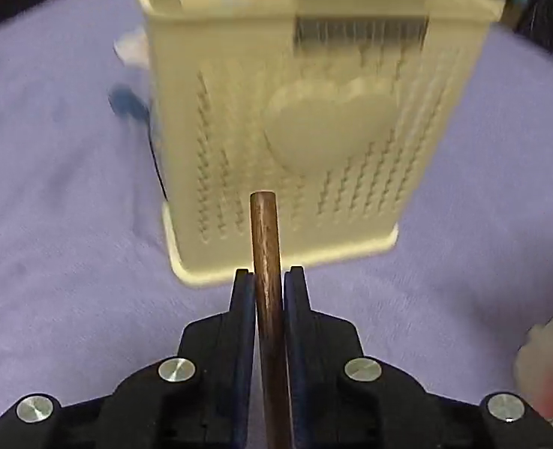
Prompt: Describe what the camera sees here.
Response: A pale yellow plastic basket with small holes and a heart shape on its side stands on a bluish-purple cloth. In front of it, a black gripper is at the bottom of the view with a slim brown stick between its fingers. A few other things are partly visible and blurry around the edges.

Prompt: Need depth of the point at (479, 411) from the camera. Give it in centimeters.
Response: In camera coordinates, the point at (479, 411) has a depth of 7.1 cm.

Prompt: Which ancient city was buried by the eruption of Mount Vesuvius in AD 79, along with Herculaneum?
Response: Pompeii

Prompt: I want to know how far the point at (148, 417) is from the camera. Give it in centimeters.
Response: From the lens, the point at (148, 417) is about 7.0 cm away.

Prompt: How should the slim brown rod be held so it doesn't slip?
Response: Grip it firmly around the middle.

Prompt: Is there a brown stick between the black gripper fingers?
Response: Yes, a brown stick sits between the two black fingers.

